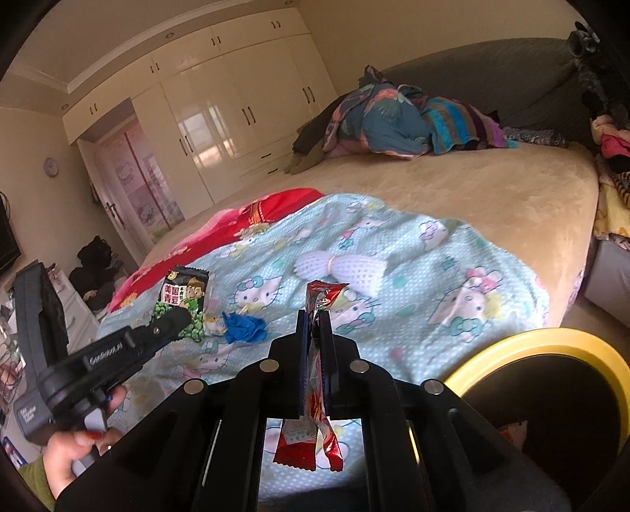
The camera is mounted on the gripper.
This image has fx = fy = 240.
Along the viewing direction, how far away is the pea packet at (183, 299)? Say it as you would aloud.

one hundred ninety-two millimetres

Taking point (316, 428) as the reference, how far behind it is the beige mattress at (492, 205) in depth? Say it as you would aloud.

three hundred twenty-two millimetres

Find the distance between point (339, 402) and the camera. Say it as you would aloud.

sixty-seven millimetres

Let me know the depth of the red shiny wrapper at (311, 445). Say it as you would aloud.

ninety-two millimetres

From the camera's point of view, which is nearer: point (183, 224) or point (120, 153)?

point (183, 224)

